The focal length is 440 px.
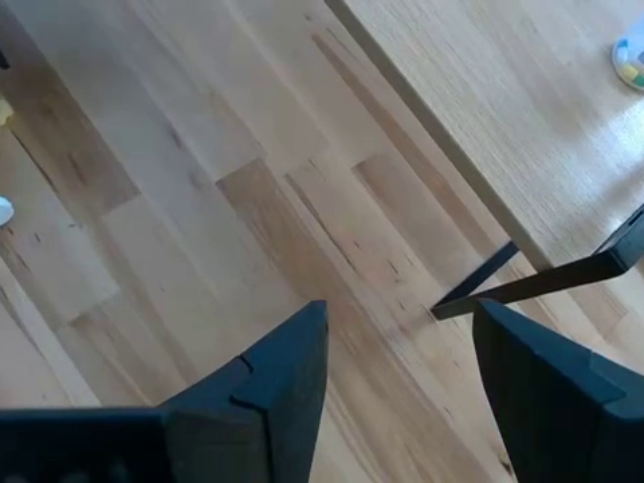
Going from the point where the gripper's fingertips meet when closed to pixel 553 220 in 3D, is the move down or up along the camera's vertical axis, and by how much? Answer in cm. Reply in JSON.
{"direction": "up", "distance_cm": 2.8}

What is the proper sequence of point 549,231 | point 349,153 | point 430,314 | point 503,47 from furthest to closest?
point 349,153, point 430,314, point 503,47, point 549,231

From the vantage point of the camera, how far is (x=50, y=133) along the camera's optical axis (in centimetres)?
31.3

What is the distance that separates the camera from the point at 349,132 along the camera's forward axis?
0.350 m

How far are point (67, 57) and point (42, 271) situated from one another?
0.515 feet

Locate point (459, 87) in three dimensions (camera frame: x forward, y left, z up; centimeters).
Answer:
(19.5, -6.4, 7.1)

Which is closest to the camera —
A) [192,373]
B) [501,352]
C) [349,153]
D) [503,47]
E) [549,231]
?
[501,352]

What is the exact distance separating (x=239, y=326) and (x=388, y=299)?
0.349ft

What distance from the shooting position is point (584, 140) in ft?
0.650

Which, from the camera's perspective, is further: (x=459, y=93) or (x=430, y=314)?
(x=430, y=314)

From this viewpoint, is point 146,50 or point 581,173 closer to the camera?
point 581,173

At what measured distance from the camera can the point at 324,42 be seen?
36.9 cm

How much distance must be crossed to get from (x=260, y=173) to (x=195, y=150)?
1.93 inches

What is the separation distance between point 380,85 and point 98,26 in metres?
0.219

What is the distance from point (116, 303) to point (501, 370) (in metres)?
0.263

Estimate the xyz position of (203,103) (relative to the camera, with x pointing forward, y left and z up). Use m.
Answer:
(0.336, 0.088, 0.103)

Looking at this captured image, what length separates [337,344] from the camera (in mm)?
304

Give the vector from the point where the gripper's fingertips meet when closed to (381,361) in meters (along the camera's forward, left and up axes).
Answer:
(0.197, -0.021, -0.066)

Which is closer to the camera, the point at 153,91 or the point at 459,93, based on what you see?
the point at 459,93

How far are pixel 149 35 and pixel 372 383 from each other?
1.009 ft

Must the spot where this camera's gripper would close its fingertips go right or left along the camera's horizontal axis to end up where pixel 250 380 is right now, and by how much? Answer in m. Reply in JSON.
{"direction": "left", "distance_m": 0.033}

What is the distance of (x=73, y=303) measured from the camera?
28.6 centimetres

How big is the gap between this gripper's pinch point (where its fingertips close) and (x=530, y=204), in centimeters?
10.9

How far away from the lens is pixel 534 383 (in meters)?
0.072

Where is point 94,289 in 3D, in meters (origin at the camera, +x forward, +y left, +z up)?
(0.290, 0.143, -0.030)

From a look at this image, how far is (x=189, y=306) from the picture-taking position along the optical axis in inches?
11.65

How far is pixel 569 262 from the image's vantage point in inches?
6.52
